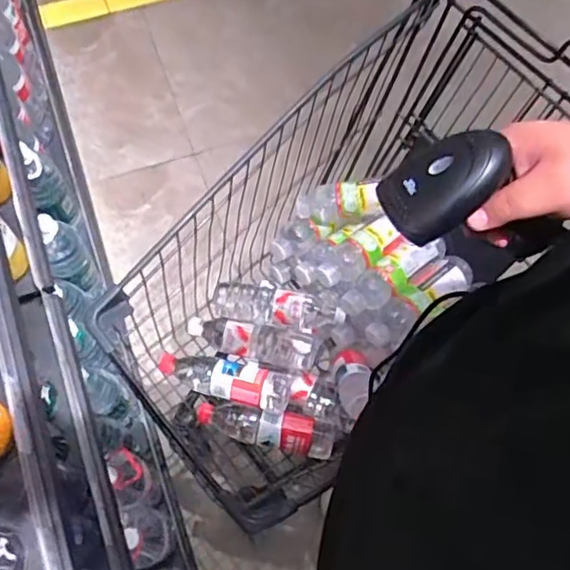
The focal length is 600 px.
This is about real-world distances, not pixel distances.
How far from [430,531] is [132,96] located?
5.500 ft

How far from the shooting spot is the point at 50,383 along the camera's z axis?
0.946 metres

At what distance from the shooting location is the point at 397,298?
994mm

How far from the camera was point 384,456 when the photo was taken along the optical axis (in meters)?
0.436

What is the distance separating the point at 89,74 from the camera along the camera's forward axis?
187.2 cm

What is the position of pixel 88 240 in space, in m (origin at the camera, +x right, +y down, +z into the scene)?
(-0.472, -0.105, 1.444)

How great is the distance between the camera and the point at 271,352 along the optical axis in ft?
3.378

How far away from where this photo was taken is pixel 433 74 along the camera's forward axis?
96.6cm

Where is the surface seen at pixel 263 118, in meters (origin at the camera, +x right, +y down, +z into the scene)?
(-0.068, -0.519, 1.907)

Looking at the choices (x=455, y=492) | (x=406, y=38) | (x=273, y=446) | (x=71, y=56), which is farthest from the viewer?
(x=71, y=56)

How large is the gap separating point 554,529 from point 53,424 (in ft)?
2.471

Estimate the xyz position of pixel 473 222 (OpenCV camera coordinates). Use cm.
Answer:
(13.2, -4.3, 42.8)

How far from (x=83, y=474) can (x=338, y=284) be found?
0.511 metres

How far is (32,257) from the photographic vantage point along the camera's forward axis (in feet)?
3.381

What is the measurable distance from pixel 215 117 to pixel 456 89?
1097 millimetres

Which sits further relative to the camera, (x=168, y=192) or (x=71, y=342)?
(x=168, y=192)

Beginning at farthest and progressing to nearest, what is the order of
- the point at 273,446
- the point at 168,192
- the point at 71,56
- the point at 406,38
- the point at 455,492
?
the point at 71,56 → the point at 168,192 → the point at 273,446 → the point at 406,38 → the point at 455,492

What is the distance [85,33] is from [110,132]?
1.249 ft

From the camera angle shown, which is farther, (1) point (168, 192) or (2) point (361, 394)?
(1) point (168, 192)

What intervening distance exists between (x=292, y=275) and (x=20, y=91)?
79.9 centimetres

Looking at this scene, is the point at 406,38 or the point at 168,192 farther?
the point at 168,192

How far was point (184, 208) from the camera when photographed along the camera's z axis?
1.709 meters

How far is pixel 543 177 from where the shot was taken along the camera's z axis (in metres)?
0.416
